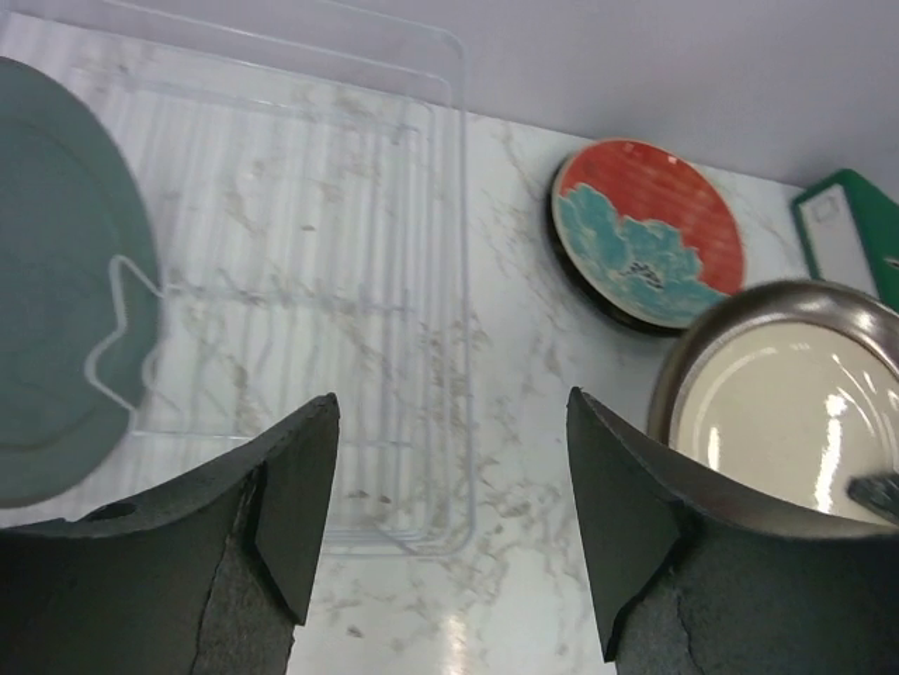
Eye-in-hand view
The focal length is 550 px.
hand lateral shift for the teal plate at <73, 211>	22 centimetres left
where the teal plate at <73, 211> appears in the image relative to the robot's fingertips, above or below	above
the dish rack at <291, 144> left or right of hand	left
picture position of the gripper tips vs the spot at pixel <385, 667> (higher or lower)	higher
